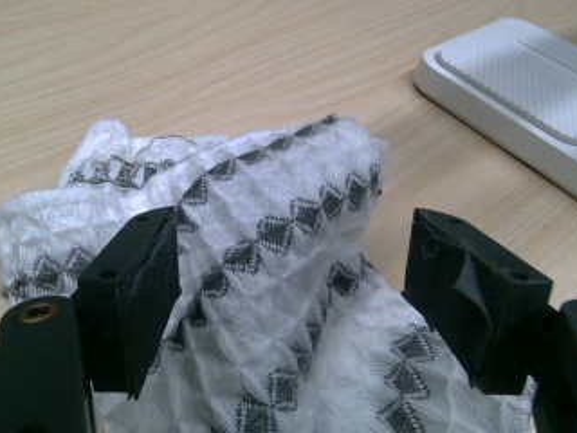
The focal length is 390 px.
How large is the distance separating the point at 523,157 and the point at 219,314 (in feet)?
0.602

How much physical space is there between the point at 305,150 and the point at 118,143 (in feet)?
0.253

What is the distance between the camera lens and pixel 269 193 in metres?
0.110

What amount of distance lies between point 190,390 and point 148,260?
0.038 meters

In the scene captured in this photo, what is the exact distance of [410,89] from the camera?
240 mm

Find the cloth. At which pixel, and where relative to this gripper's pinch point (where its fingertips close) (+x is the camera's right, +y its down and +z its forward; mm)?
(276, 244), offset (-5, 0, -10)

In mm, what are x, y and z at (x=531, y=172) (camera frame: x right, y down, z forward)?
(124, -23, 208)

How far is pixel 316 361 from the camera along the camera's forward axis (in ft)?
0.368

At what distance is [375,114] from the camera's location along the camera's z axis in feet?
0.724

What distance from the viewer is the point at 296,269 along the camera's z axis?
10.5 centimetres

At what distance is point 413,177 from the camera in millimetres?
195

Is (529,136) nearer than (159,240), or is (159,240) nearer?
(159,240)

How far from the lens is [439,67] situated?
0.222 m

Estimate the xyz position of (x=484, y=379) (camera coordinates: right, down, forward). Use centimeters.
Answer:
(3.7, 3.1, 7.6)

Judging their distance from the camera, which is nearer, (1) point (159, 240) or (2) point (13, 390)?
(2) point (13, 390)

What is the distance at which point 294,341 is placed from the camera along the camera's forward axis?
102 mm

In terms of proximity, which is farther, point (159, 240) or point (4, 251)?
point (4, 251)

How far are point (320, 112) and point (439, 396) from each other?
0.152m
